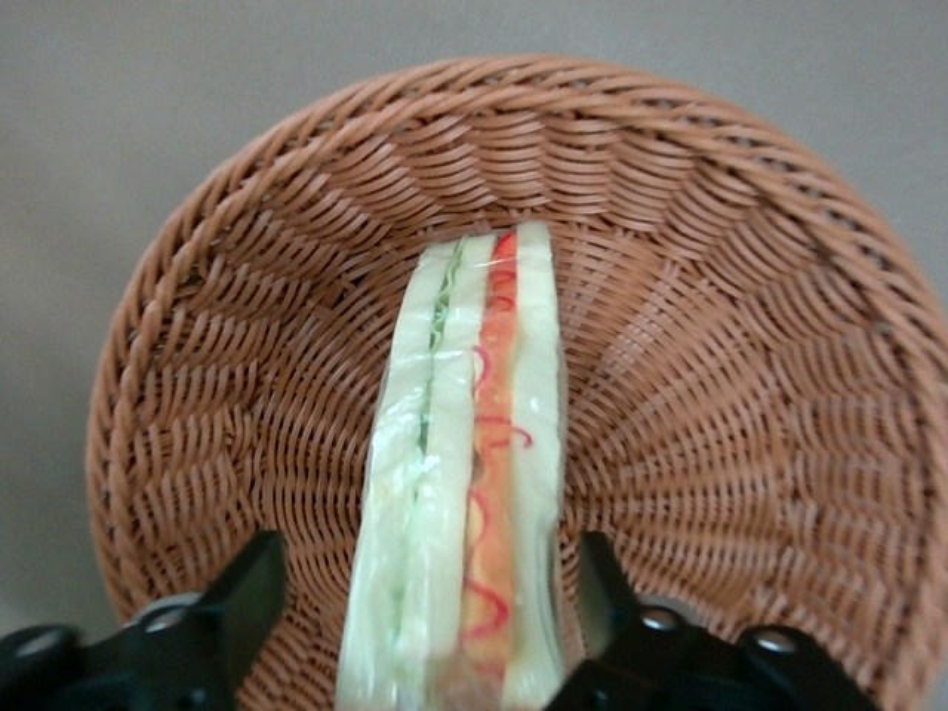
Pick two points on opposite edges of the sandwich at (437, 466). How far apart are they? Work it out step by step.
Actual size ~ 4.9 cm
Edges: (368, 466), (562, 466)
Size in pixels = 562 - 368 = 194 px
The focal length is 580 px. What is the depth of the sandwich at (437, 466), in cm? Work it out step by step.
Distance from the camera = focal length * actual size / size in pixels = 580 * 4.9 / 194 = 14.6 cm
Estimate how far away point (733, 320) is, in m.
0.210
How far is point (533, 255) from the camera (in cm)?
18.6
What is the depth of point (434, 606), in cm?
12.2
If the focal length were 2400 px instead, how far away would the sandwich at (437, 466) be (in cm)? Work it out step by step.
Distance from the camera = focal length * actual size / size in pixels = 2400 * 4.9 / 194 = 60.6 cm
